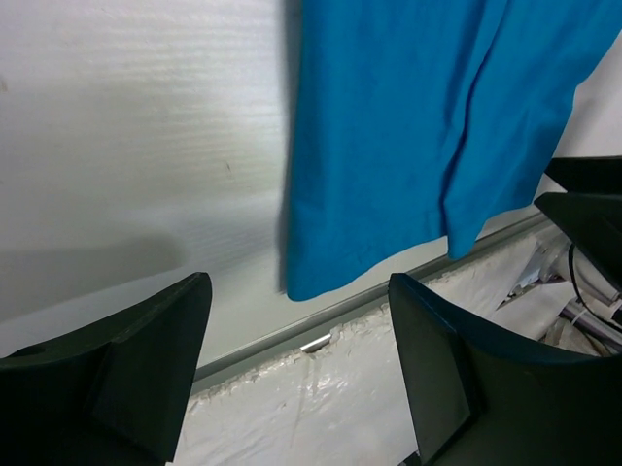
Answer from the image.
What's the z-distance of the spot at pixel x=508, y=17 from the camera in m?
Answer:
The depth is 0.171 m.
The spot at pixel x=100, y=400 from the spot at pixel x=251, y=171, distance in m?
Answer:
0.093 m
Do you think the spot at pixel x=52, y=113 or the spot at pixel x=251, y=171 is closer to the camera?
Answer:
That's the spot at pixel x=52, y=113.
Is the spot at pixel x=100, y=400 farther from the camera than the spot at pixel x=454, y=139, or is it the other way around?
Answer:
The spot at pixel x=454, y=139 is more distant.
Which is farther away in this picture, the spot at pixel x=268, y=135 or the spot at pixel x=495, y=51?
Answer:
That's the spot at pixel x=495, y=51.
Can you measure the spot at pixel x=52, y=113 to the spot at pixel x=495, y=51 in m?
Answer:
Somewhere around 0.183 m.
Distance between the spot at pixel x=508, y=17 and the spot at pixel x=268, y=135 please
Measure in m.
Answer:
0.126 m
